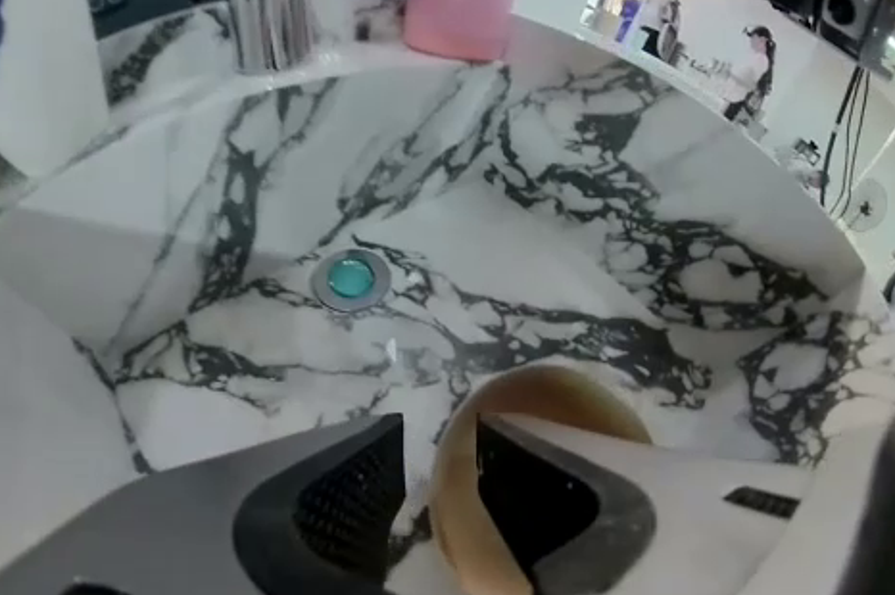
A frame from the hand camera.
gripper opening for the drain at 354,279: 6 centimetres.
